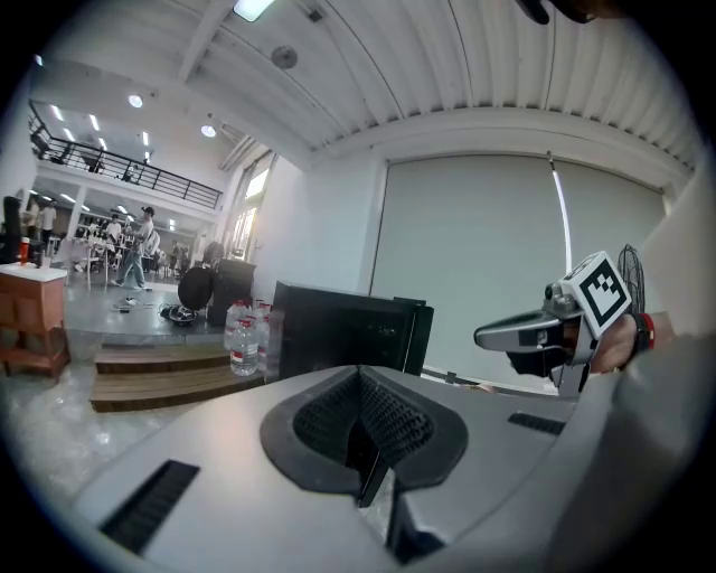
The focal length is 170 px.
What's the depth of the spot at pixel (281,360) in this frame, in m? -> 0.337 metres
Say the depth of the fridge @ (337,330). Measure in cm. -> 68.3 centimetres
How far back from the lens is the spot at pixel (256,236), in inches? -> 115.6 inches
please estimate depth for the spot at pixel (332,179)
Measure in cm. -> 202.5 centimetres
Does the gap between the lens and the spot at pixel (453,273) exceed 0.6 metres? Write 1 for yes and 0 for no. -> 1
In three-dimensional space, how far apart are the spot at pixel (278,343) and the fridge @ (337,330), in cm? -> 32.8 centimetres
